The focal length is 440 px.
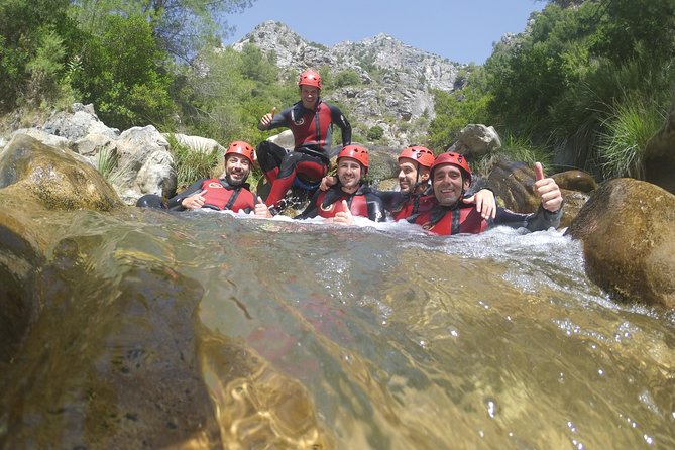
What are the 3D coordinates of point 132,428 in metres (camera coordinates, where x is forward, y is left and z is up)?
(1.02, 0.48, -0.47)

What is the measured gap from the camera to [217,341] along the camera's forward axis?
4.66 ft

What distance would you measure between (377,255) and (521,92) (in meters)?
11.7

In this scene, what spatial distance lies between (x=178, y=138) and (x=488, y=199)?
30.0 ft

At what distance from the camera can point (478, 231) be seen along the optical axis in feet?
15.3

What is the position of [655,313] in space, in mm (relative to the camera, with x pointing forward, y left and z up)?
(2453, -1771, -492)

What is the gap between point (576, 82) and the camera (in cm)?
1137

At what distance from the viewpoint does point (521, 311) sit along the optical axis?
222cm

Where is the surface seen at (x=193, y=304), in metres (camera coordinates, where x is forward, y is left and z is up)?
(1.60, 0.52, -0.29)

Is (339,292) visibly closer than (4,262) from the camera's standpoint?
No

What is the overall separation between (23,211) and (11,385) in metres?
1.85

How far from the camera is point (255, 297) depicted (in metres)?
1.83

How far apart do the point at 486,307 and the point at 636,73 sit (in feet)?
30.9

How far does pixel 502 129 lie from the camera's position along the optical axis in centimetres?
1346

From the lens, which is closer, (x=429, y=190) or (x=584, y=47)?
(x=429, y=190)

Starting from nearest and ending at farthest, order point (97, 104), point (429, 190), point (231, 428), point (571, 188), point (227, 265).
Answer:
point (231, 428)
point (227, 265)
point (429, 190)
point (571, 188)
point (97, 104)

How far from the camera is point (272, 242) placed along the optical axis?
3.32 meters

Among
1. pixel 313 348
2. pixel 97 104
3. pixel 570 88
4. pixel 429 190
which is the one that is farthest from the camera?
pixel 97 104

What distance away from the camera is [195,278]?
6.15 feet

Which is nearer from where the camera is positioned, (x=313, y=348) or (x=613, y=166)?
(x=313, y=348)

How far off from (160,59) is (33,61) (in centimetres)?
500

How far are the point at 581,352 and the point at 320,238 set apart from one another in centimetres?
224

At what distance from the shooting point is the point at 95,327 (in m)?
1.29
